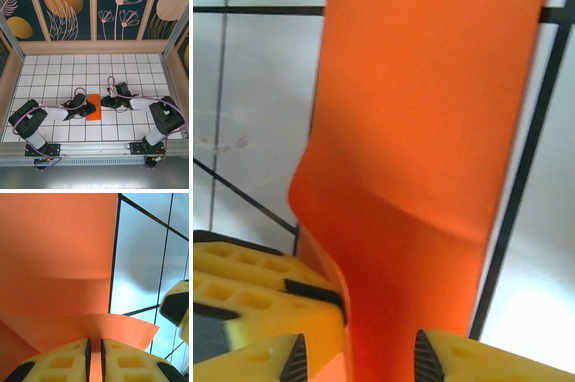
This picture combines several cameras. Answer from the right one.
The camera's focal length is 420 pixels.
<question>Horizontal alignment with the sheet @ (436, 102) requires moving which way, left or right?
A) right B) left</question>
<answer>A)</answer>
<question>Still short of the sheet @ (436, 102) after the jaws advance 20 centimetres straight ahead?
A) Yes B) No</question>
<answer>B)</answer>
